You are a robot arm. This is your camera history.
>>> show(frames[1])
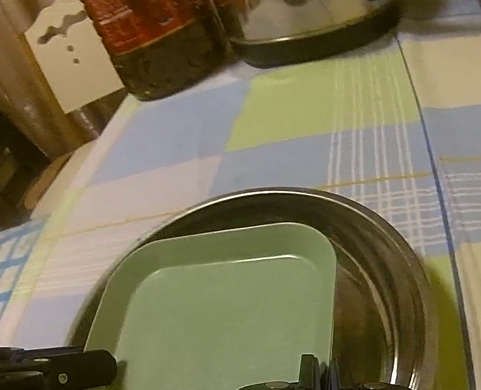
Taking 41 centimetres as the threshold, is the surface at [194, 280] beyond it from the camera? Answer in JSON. {"value": false}
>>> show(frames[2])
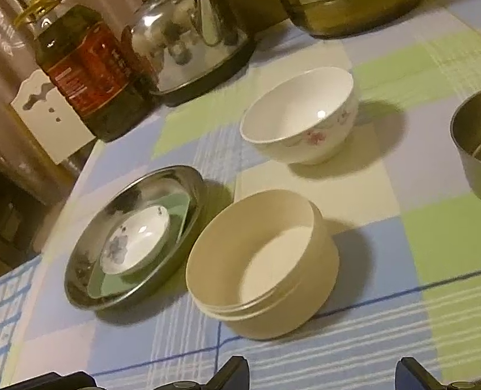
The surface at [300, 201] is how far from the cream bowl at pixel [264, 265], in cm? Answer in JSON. {"value_cm": 6.8}
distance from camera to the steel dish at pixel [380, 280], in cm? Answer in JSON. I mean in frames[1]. {"value_cm": 19.6}
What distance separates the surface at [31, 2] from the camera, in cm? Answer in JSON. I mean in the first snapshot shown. {"value_cm": 150.2}
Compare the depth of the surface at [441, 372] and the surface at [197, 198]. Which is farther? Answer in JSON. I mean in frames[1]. {"value": "surface at [197, 198]"}
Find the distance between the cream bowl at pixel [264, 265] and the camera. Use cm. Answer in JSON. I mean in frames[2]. {"value_cm": 36.1}
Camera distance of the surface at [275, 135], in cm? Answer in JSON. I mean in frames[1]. {"value_cm": 37.8}
